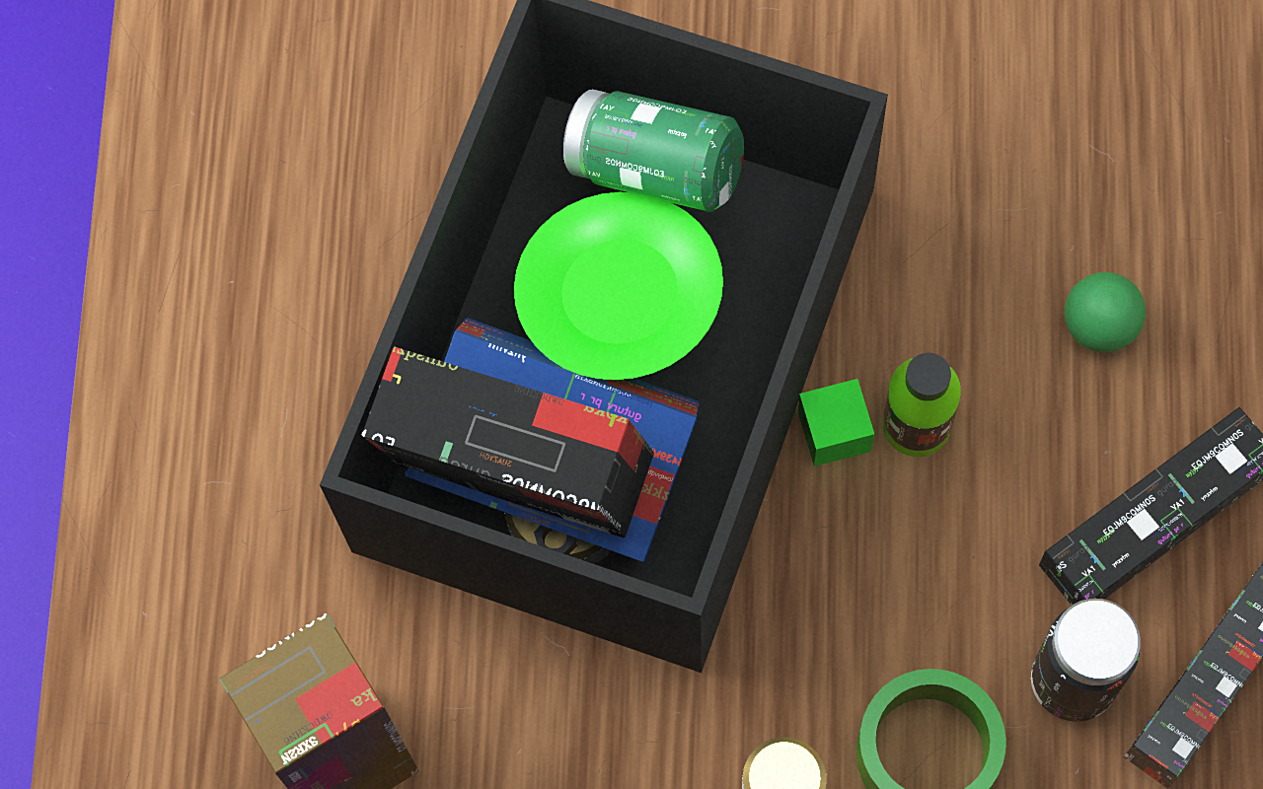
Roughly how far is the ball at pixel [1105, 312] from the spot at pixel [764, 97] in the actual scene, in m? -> 0.28 m
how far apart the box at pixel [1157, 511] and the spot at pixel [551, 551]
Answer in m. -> 0.43 m
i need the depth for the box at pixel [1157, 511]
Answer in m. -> 1.90 m
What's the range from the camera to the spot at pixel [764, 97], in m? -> 1.92 m
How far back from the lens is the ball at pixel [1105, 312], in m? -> 1.93 m
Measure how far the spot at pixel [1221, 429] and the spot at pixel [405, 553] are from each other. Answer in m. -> 0.57 m
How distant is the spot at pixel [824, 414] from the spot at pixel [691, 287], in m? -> 0.14 m
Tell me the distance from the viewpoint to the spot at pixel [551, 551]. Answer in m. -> 1.77 m
